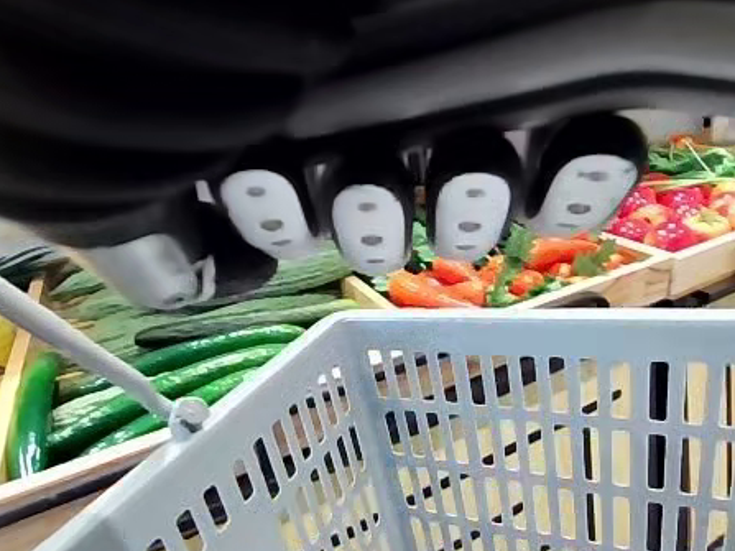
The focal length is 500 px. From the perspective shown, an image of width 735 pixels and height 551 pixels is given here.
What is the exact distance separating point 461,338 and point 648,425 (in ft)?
0.334

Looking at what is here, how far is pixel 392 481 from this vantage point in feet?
1.084

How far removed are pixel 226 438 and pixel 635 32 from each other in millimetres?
211

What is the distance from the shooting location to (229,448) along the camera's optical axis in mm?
219

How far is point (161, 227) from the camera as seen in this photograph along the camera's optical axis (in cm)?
7.7

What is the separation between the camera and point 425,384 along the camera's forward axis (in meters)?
0.318

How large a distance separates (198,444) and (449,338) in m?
0.147

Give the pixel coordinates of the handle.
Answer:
(43, 323)

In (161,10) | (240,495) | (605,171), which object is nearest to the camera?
(161,10)

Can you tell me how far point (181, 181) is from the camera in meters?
0.068

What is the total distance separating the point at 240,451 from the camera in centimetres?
22.5

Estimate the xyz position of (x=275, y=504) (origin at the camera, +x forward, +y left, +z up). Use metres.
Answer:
(0.244, 0.045, -0.112)

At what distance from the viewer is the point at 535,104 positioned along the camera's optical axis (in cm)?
6.9

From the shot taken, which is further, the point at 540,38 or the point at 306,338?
the point at 306,338

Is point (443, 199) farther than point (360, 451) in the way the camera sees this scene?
No

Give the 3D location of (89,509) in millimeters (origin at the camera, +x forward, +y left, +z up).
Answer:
(170, 94, -79)

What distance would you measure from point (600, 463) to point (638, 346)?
63 millimetres

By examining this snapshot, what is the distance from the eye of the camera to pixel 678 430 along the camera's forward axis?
0.781 feet
